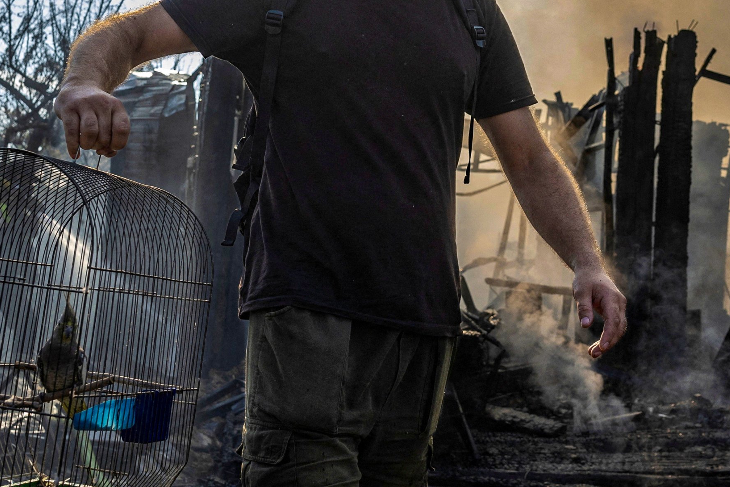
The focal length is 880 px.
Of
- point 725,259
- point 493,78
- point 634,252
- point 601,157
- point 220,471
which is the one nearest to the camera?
point 493,78

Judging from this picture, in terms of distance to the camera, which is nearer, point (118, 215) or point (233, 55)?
point (233, 55)

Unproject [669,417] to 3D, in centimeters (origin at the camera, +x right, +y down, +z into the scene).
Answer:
(281, 156, 841)

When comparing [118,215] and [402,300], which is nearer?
[402,300]

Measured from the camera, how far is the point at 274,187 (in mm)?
2176

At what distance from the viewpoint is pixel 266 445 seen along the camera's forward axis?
203 centimetres

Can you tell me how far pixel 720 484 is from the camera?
607 centimetres

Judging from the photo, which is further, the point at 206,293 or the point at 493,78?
the point at 206,293

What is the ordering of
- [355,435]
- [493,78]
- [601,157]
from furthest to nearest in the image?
[601,157], [493,78], [355,435]

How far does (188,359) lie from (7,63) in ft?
49.5

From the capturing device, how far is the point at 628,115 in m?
9.66

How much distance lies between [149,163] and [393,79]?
14.6 m

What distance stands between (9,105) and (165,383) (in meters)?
17.0

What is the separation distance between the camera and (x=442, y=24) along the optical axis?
2.37m

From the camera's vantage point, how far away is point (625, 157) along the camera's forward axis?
31.9 ft

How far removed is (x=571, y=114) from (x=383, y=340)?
13573mm

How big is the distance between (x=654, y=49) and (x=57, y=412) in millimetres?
7827

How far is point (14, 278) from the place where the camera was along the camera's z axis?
12.3ft

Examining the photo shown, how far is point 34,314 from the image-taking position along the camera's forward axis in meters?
4.44

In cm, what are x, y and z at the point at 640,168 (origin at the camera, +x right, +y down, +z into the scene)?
(304, -84, 971)

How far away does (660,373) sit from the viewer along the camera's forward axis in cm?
965

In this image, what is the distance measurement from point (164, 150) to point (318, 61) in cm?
1417

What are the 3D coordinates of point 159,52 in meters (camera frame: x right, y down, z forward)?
(-0.53, -0.50, 2.26)
